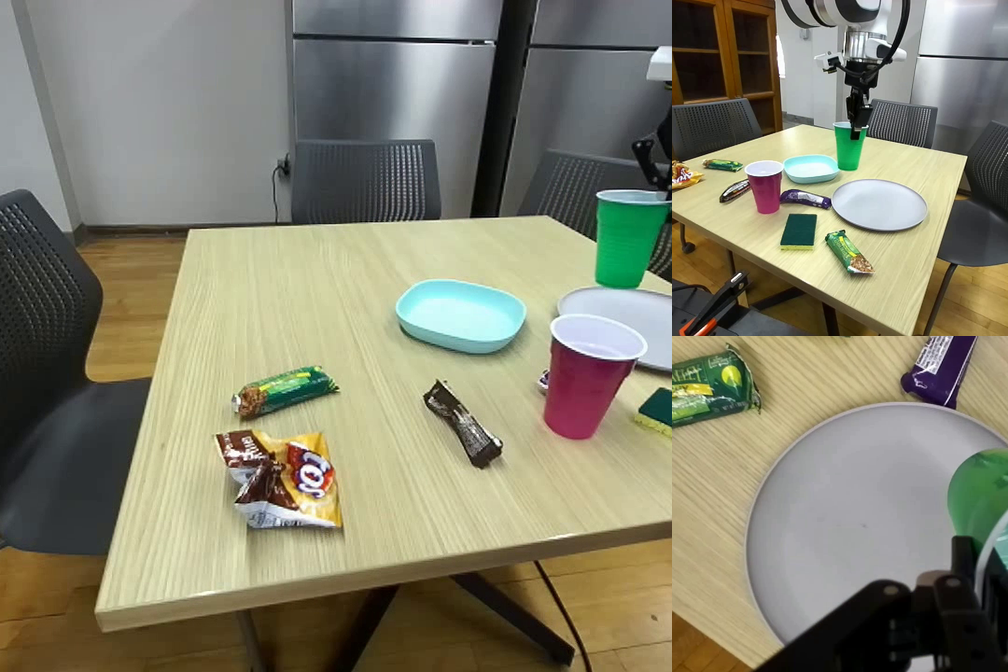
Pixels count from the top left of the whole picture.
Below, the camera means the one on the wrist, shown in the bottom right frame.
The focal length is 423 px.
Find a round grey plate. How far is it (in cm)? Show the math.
Pixel: (848, 517)
Edges: (745, 560), (1004, 439)
Size in pixels = sqrt((1004 - 745)^2 + (560 - 439)^2) = 286 px
Physical size: about 23.9 cm
Distance from the camera = focal length * physical size / size in pixels = 423 * 23.9 / 286 = 35.3 cm
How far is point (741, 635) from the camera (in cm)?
39.9
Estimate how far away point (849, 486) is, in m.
0.352
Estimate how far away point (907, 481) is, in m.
0.350
